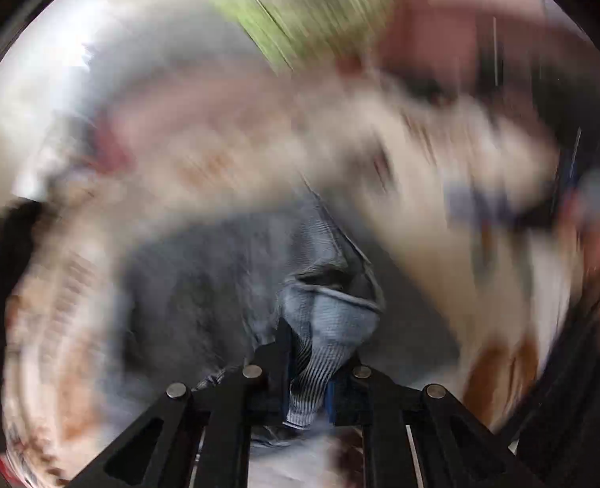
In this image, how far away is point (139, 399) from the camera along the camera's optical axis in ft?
0.398

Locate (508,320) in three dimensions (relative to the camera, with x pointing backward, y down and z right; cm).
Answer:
(-11.8, 5.0, 14.8)

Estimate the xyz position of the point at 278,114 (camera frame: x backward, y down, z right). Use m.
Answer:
(-0.416, -0.247, -0.041)

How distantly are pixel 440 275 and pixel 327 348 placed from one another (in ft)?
0.368

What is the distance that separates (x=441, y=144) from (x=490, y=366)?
27.3cm

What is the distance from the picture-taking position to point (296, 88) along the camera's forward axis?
1.823 ft

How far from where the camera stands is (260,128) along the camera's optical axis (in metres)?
0.377

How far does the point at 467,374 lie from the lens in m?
0.107

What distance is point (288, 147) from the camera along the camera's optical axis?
31.0 cm

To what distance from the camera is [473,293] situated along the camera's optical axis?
0.138 meters

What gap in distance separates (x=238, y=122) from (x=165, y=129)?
0.248 m

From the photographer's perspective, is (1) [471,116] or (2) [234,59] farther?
(2) [234,59]

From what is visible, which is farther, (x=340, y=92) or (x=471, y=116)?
(x=340, y=92)

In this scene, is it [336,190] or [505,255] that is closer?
[505,255]

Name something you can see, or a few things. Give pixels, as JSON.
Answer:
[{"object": "pants", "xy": [327, 324]}]

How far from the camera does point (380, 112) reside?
13.52 inches

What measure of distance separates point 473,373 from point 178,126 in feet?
2.316

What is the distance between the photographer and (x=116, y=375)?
0.433 ft
